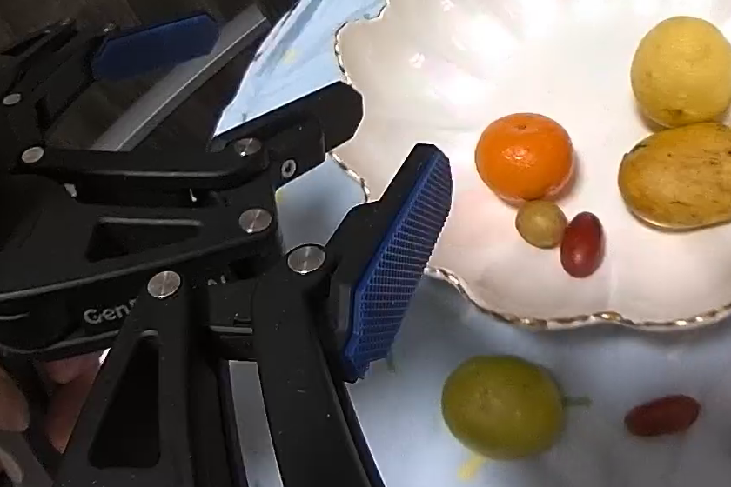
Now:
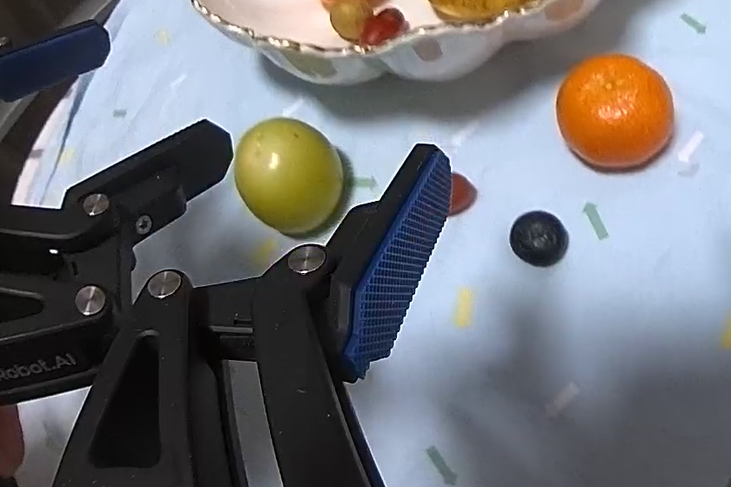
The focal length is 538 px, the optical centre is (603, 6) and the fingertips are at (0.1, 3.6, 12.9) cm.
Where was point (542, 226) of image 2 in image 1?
out of view
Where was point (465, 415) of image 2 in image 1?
out of view
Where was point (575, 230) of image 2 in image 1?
out of view
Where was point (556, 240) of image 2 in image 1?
out of view
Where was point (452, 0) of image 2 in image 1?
[667, 218]
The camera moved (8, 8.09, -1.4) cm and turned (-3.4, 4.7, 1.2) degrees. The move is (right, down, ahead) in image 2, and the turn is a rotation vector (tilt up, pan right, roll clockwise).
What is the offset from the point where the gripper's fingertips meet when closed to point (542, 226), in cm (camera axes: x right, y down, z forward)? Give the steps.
Match in image 1: out of view, so can't triangulate
Estimated depth ~ 18.1 cm
Right of the camera ~ -2.2 cm
Down from the camera ~ 7.9 cm
From the fingertips = (right, down, depth) - fingertips = (-2.2, 7.9, 18.1) - (0.1, 3.6, 12.9) = (-2.3, 4.3, 5.2) cm
Between the fingers? no
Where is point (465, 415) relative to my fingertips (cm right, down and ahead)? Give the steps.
Match in image 1: out of view, so can't triangulate
Estimated depth ~ 13.8 cm
Right of the camera ~ -4.7 cm
Down from the camera ~ 13.8 cm
From the fingertips = (right, down, depth) - fingertips = (-4.7, 13.8, 13.8) - (0.1, 3.6, 12.9) = (-4.8, 10.2, 0.9) cm
Between the fingers? no
